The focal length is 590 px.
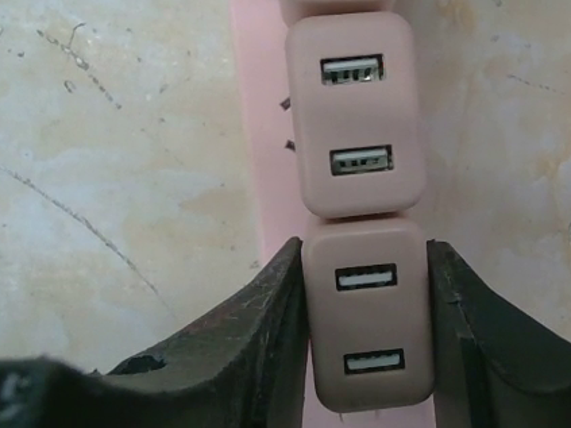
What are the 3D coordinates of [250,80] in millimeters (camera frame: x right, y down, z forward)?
(-10, -42, 186)

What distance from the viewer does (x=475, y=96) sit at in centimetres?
18.6

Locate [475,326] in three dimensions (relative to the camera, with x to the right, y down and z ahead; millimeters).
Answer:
(30, 18, 89)

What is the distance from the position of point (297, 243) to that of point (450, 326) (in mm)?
52

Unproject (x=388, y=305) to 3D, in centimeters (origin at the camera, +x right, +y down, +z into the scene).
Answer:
(2.1, 1.9, 11.8)

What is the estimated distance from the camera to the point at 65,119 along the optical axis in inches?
7.43

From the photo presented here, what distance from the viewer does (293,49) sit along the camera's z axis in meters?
0.11

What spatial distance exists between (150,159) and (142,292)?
0.04 meters

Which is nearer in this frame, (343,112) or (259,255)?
(343,112)

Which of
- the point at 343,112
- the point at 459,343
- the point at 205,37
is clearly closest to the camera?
the point at 459,343

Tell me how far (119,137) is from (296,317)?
0.10 meters

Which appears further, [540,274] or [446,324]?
[540,274]

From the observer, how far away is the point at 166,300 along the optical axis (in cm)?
19.6

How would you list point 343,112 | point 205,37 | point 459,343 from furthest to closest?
point 205,37 > point 343,112 > point 459,343

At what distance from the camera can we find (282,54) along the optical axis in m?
0.18

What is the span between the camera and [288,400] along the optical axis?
0.363 feet

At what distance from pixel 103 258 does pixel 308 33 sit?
0.11m

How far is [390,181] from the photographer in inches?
4.48

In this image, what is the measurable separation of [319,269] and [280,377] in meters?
0.03

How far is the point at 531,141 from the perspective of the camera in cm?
18.8

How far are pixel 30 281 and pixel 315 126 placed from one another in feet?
0.40

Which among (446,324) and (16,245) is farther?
(16,245)

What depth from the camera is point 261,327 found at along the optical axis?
9.3 centimetres
